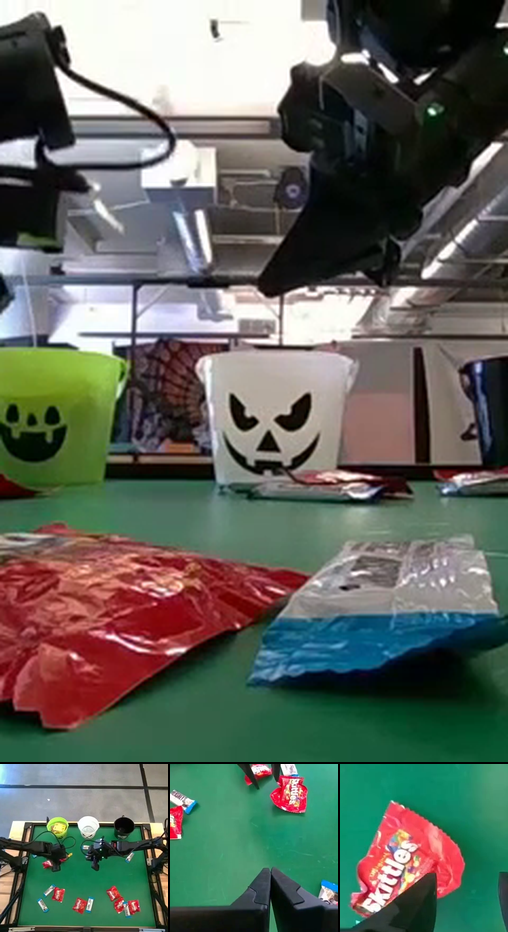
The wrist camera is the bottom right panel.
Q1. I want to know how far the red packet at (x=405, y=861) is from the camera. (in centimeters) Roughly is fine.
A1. 15

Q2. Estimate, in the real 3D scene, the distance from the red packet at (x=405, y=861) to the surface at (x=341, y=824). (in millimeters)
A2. 58

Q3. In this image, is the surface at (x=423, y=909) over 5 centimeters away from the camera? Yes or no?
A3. Yes.

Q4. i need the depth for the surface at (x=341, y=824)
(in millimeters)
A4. 172

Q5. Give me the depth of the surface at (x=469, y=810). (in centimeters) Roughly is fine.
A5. 15

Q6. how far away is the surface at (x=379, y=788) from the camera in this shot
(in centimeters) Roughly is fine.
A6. 17

